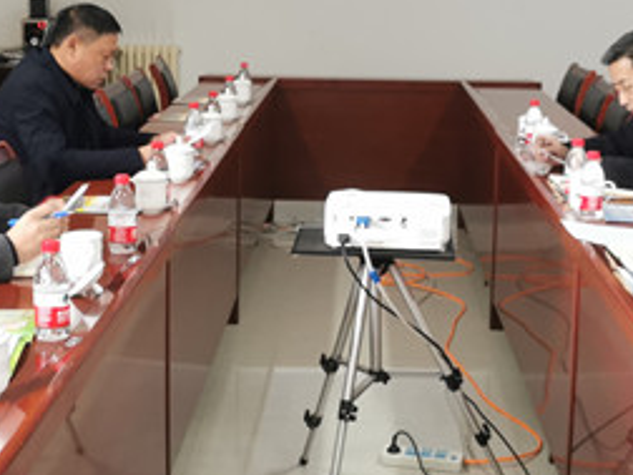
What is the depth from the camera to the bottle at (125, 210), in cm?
288.2
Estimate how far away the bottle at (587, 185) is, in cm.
328.1
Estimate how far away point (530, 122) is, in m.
4.24
